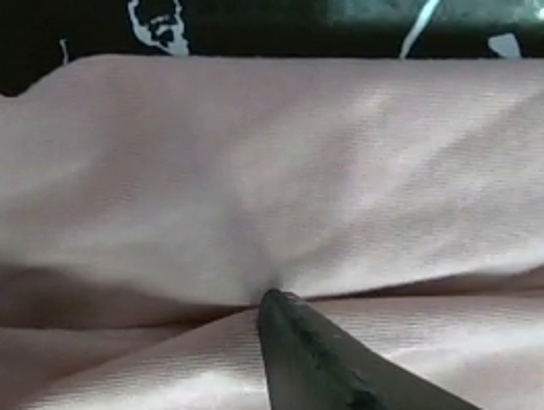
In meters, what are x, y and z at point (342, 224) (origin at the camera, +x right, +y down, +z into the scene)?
(0.012, 0.003, 0.147)

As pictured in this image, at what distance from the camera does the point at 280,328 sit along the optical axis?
5.57 inches

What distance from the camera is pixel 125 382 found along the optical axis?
0.152 metres

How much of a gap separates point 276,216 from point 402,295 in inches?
1.34

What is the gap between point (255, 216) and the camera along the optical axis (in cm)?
14.4

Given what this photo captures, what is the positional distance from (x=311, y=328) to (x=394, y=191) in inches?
1.26

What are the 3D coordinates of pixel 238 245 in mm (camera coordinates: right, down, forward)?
(-6, 7, 147)

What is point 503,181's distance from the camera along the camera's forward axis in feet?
0.483

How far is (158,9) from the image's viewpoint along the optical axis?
134 millimetres

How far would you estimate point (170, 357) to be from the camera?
0.153m

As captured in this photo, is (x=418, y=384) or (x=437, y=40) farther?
(x=437, y=40)

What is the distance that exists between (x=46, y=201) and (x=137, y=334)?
0.115 feet

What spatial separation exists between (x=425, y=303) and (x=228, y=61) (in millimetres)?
62

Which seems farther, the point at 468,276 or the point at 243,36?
the point at 468,276

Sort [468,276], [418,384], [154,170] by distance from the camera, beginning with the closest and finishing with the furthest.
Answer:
1. [418,384]
2. [154,170]
3. [468,276]

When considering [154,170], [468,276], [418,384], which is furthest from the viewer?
[468,276]

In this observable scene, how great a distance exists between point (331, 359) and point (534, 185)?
57 millimetres

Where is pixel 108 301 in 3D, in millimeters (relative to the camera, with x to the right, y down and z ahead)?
(-32, 19, 153)

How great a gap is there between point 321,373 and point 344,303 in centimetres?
4.7

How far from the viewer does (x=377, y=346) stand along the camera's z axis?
163 mm

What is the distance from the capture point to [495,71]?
0.143 meters

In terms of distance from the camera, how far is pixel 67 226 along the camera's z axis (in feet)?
0.455
